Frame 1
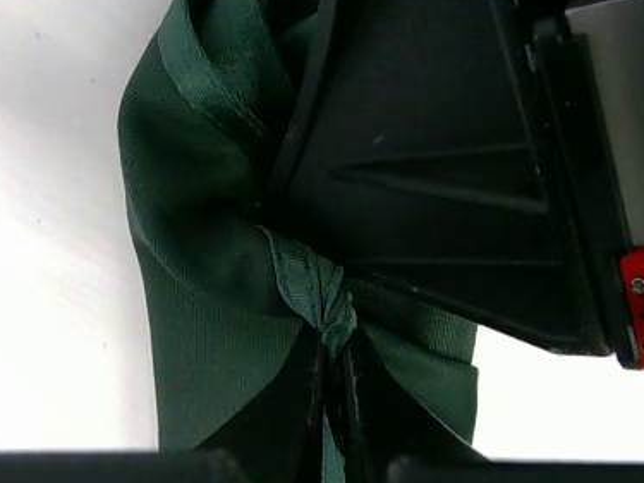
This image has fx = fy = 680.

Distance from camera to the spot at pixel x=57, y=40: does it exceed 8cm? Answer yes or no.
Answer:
yes
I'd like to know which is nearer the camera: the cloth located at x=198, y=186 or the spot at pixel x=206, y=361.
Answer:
cloth located at x=198, y=186
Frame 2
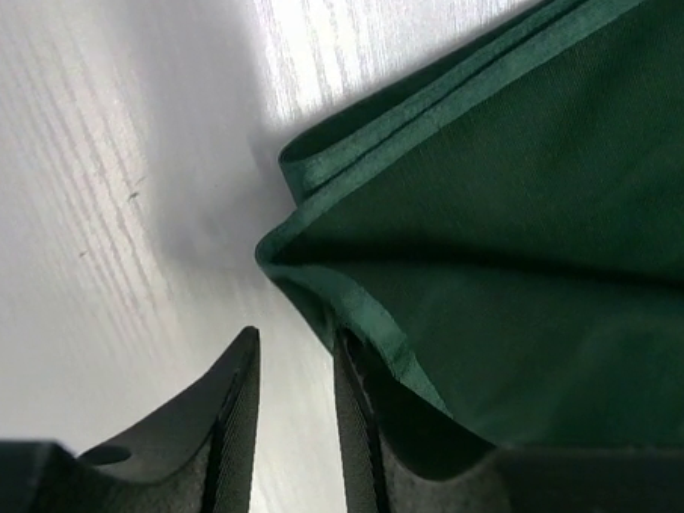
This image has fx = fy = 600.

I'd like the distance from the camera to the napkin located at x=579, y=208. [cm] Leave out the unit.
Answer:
17.2
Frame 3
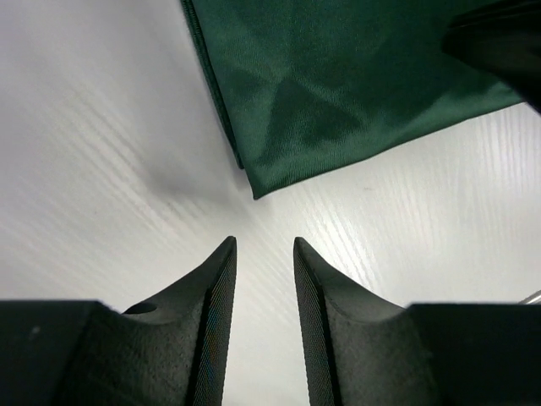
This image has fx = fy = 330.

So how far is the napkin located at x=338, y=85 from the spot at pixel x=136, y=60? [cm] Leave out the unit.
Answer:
8.2
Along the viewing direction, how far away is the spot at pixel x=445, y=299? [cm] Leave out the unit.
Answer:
26.0
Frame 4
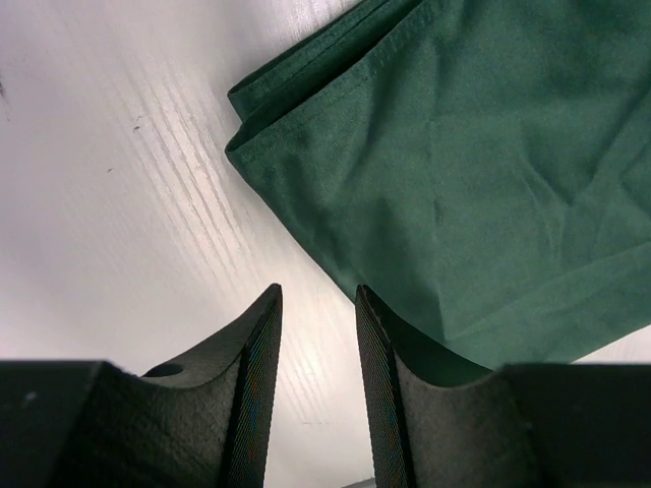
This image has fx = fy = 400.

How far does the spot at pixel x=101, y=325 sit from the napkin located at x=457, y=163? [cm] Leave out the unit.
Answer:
18.0
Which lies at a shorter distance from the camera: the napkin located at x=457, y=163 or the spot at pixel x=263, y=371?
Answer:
spot at pixel x=263, y=371
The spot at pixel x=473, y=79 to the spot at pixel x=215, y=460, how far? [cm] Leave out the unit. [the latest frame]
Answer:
15.4
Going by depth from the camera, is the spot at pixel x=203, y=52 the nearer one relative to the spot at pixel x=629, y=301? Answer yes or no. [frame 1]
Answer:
no
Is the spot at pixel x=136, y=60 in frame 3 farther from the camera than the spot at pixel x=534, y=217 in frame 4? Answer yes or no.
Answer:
no
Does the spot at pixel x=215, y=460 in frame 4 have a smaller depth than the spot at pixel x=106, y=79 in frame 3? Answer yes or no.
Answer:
yes
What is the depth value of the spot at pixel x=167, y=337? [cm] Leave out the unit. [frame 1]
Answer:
16.0
